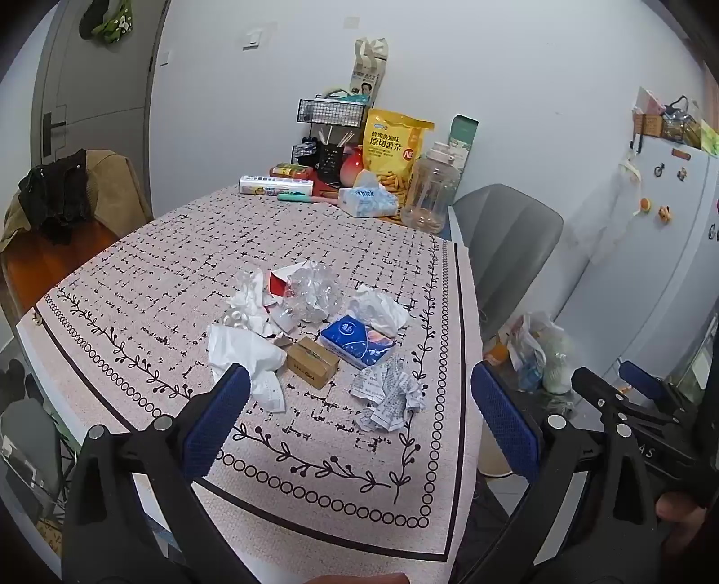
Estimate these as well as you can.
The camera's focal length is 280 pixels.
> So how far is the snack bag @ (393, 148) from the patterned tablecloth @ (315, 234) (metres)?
0.412
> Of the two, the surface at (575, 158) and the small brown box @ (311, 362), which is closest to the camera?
small brown box @ (311, 362)
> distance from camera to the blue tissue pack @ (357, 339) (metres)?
0.302
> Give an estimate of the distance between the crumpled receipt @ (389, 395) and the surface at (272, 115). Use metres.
1.268
